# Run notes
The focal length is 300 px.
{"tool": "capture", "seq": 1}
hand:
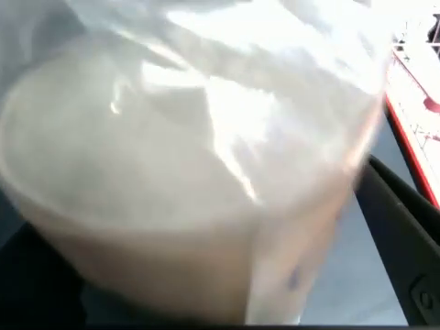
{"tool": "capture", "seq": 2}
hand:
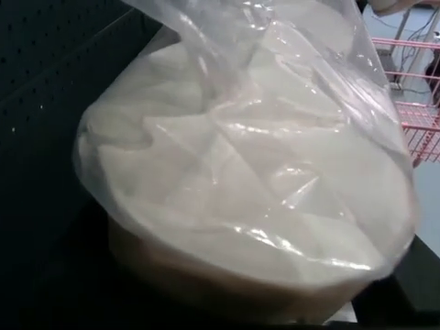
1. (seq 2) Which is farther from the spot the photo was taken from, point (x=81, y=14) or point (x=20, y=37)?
point (x=81, y=14)
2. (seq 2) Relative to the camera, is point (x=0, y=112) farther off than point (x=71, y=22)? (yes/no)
No.
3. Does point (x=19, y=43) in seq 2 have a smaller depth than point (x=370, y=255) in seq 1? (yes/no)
No.
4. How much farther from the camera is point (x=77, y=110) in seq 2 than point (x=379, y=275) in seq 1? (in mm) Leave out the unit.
217
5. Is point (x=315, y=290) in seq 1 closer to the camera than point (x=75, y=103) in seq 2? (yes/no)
Yes.
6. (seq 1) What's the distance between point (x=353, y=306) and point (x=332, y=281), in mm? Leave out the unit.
20
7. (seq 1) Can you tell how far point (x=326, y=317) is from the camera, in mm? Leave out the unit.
202
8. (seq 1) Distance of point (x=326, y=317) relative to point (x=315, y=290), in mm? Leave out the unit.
18
